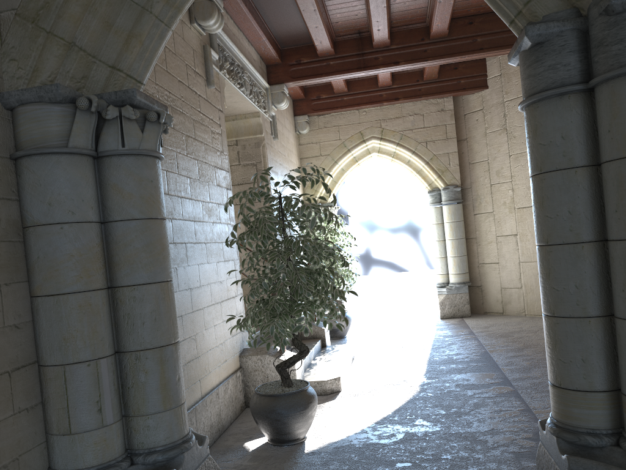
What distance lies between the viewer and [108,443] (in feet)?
6.03

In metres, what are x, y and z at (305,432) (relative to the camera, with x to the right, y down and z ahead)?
(-0.04, 1.01, 3.17)

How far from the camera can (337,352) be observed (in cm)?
513

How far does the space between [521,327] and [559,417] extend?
15.2 feet

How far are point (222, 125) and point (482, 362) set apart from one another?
292 centimetres

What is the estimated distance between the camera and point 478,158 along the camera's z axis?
7184mm

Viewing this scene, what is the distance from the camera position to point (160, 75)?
3.09 metres

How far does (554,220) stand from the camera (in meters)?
1.71

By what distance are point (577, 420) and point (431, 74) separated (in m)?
5.91

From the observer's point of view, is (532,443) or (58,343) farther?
(532,443)

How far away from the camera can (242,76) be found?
481cm

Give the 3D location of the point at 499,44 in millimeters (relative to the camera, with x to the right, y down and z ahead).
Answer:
(1900, -2201, 5528)

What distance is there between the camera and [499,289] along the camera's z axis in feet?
23.4

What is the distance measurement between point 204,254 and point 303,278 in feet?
2.86

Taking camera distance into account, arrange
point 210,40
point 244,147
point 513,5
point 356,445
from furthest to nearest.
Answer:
1. point 244,147
2. point 210,40
3. point 356,445
4. point 513,5

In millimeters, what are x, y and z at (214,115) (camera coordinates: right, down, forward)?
(-723, -1062, 3989)

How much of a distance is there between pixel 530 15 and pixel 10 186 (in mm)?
1766

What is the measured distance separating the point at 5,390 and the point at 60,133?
84 cm

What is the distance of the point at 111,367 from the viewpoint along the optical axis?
1.88m

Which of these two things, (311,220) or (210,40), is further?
(210,40)

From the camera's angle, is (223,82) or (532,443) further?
(223,82)

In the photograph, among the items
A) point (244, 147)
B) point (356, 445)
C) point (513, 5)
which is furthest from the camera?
point (244, 147)

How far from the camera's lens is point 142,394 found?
1.92 meters
